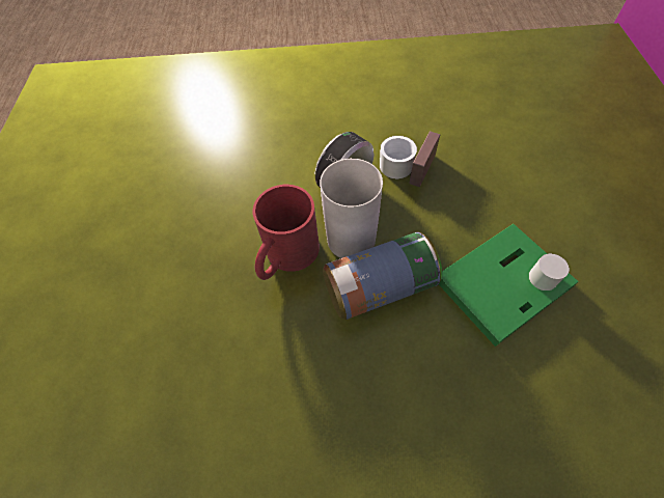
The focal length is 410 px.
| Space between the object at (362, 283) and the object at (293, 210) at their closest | 3 centimetres |
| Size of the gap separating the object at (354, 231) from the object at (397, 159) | 8 centimetres |
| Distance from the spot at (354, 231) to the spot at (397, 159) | 19 centimetres |
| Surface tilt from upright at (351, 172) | 0 deg |
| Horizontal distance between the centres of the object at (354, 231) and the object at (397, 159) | 14 centimetres |
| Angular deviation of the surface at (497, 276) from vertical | 90 deg |
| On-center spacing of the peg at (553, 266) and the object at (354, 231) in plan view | 23 centimetres |
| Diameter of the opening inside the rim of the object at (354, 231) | 6 centimetres |
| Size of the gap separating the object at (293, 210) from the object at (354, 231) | 1 centimetre |
